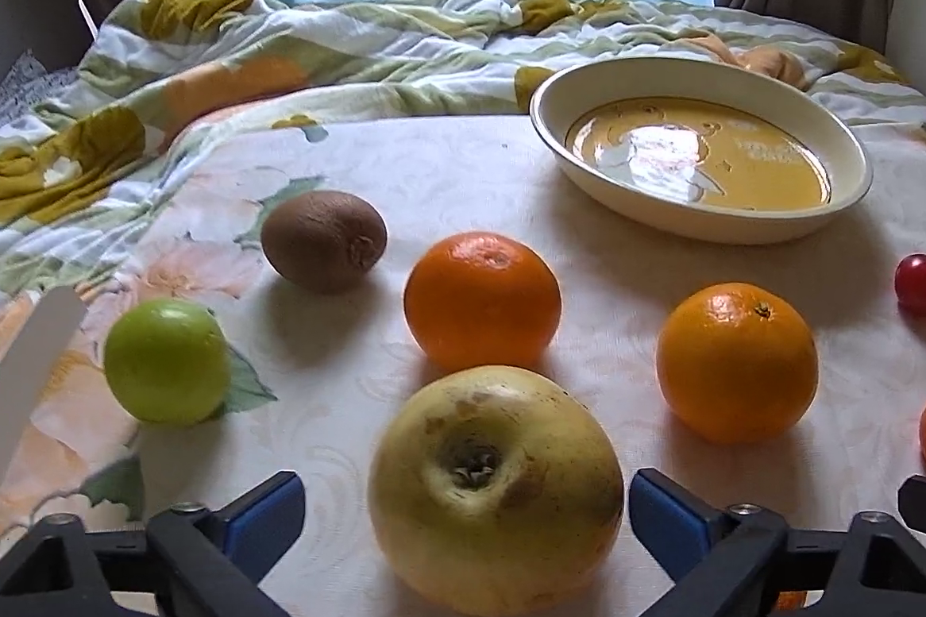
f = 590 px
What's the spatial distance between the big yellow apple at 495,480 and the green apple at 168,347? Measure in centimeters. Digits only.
13.4
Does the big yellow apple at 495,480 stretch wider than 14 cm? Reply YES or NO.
NO
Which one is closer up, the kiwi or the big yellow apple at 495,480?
big yellow apple
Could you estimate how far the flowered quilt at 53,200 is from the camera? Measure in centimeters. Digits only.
73.0
